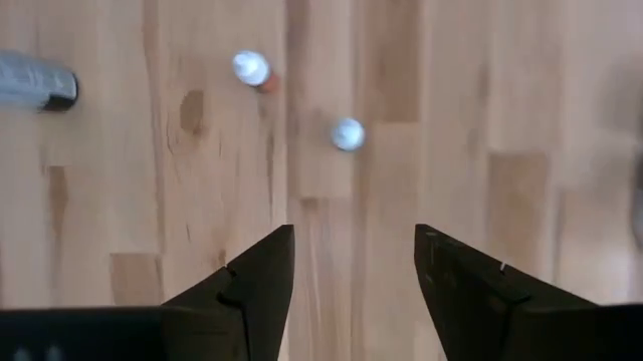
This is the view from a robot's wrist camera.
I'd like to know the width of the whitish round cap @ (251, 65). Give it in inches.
About 0.9 inches
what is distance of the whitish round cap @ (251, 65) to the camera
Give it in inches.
About 6.9 inches
